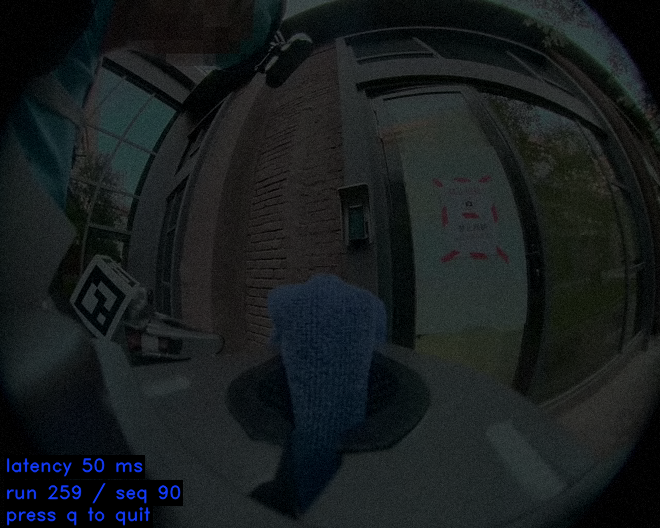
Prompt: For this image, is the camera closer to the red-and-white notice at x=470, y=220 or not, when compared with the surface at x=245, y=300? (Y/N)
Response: Y

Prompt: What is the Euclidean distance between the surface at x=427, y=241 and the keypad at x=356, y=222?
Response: 39.1 cm

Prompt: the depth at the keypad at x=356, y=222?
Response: 65.4 cm

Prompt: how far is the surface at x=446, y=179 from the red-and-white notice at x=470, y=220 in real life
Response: 26.0 cm

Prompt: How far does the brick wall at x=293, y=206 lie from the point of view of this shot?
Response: 96.7 cm

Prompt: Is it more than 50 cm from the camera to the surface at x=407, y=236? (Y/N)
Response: Y

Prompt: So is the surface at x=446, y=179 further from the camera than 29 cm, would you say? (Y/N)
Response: Y

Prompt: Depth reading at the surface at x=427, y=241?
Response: 71.7 cm

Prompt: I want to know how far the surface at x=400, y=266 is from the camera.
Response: 75.3 cm

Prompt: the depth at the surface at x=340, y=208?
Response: 68.5 cm

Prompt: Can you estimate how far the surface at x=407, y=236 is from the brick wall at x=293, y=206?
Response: 71.3 cm

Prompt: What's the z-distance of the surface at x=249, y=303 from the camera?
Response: 102.9 cm

